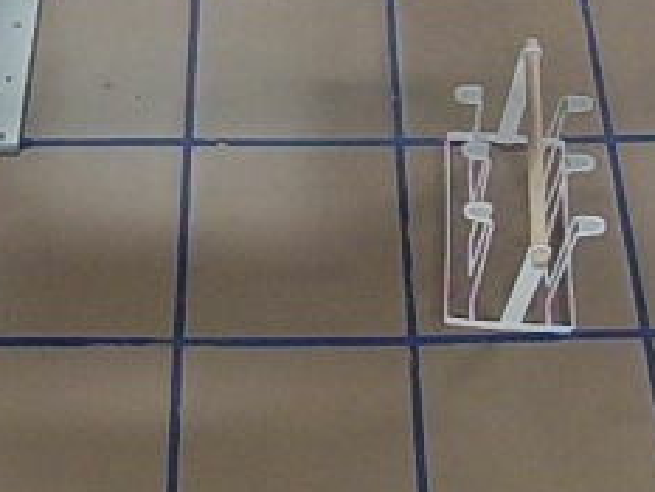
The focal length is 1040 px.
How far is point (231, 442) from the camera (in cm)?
100.8
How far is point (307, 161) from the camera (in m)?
1.168
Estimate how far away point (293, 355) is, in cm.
105.5
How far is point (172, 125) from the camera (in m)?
1.191
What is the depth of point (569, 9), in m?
1.267
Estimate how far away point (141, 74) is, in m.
1.226
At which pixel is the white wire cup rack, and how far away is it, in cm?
(507, 223), 111.8 cm
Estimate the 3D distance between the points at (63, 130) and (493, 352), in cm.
53.9
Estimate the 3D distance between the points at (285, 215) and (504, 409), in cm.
30.8
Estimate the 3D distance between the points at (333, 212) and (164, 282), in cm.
19.9
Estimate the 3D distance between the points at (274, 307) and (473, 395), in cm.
22.0
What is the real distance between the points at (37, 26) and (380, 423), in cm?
62.9
